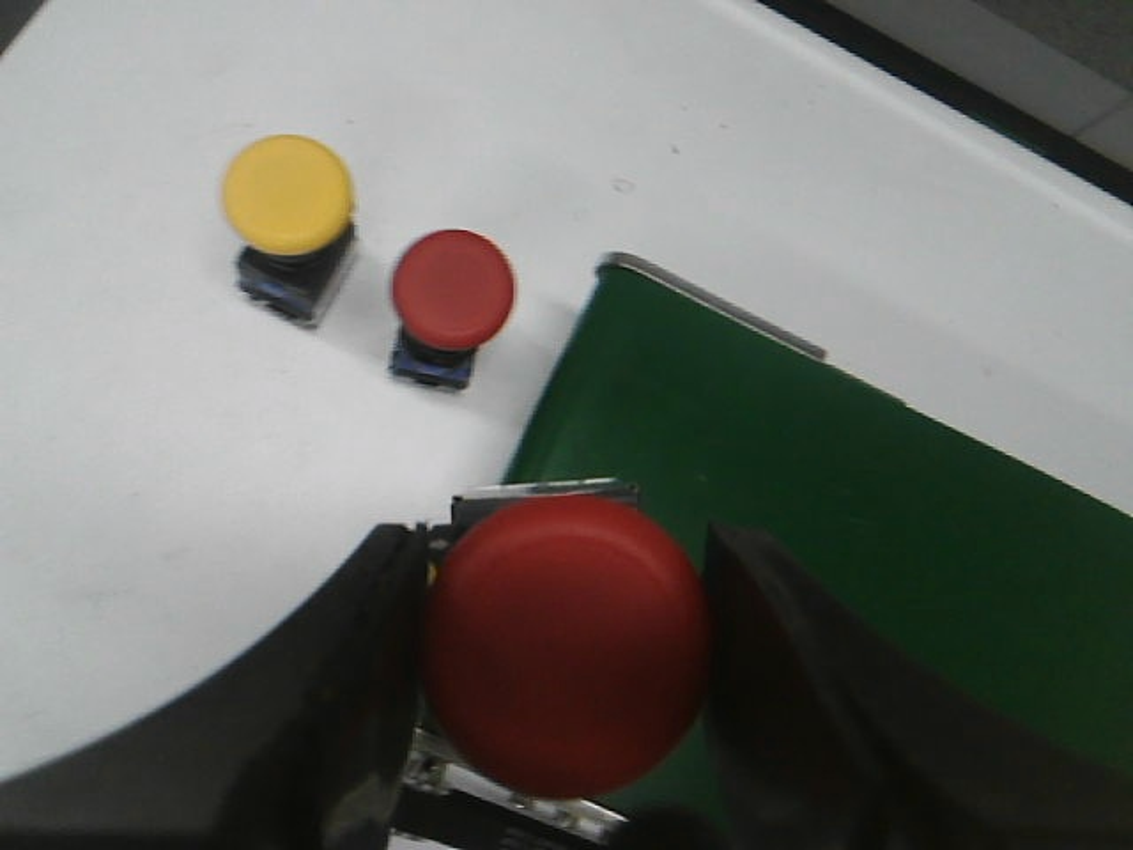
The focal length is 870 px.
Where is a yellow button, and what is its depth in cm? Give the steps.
Pixel: (289, 195)
Edges: (225, 204), (352, 186)
Size in pixels = √((352 - 225)² + (204 - 186)²) = 128 px
True size ≈ 3.7 cm
Depth = focal length × true size / size in pixels = 870 × 3.7 / 128 = 25.1 cm
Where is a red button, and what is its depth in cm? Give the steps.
Pixel: (454, 282)
Edges: (393, 290), (514, 290)
Size in pixels = 514 - 393 = 121 px
True size ≈ 3.6 cm
Depth = focal length × true size / size in pixels = 870 × 3.6 / 121 = 25.9 cm
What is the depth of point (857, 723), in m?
0.075
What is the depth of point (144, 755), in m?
0.066
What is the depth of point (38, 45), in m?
0.332
